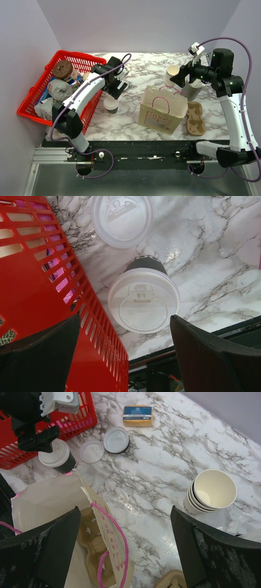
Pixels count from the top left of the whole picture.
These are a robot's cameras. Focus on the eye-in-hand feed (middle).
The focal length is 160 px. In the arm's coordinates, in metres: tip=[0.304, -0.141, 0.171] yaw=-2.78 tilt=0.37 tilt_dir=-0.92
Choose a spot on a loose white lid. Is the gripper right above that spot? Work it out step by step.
Loose white lid: pixel (121, 218)
Where the gripper would land: (129, 295)
Gap right in the picture ≈ -0.026 m
Gap up in the picture ≈ 0.072 m
Picture right, in the arm's axes = (cos(yaw), sin(yaw)) = (cos(-2.78), sin(-2.78)) = (-0.935, -0.354)
Picture up, in the arm's axes = (-sin(yaw), cos(yaw)) = (0.354, -0.935)
Move = gap right × picture right + gap up × picture up = -0.026 × (-0.935, -0.354) + 0.072 × (0.354, -0.935) = (0.050, -0.058) m
Goal = tip + move = (0.304, -0.141) + (0.050, -0.058) = (0.354, -0.199) m
Length of the move = √(0.050² + (-0.058)²) = 0.077 m
Lined up (within 0.02 m)? 0.077 ≥ 0.02, so no
